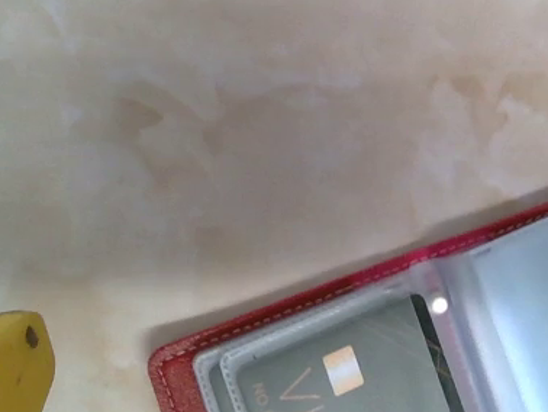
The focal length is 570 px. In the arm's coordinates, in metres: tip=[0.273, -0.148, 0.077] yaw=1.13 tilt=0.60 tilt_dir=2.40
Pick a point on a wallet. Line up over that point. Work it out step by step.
Wallet: at (453, 360)
Where the gripper would land: (286, 285)
Error right in the picture ≈ 0.046 m
Error up in the picture ≈ -0.019 m
Picture right, in the arm's axes = (cos(yaw), sin(yaw)) = (cos(1.13), sin(1.13)) = (0.427, 0.904)
Picture up, in the arm's axes = (-sin(yaw), cos(yaw)) = (-0.904, 0.427)
Move = error right × picture right + error up × picture up = 0.046 × (0.427, 0.904) + (-0.019) × (-0.904, 0.427) = (0.037, 0.033) m
Target = tip + move = (0.273, -0.148) + (0.037, 0.033) = (0.310, -0.115) m
Distance to move = √(0.037² + 0.033²) = 0.050 m
Lined up before moving (within 0.02 m)? 0.050 ≥ 0.02, so no
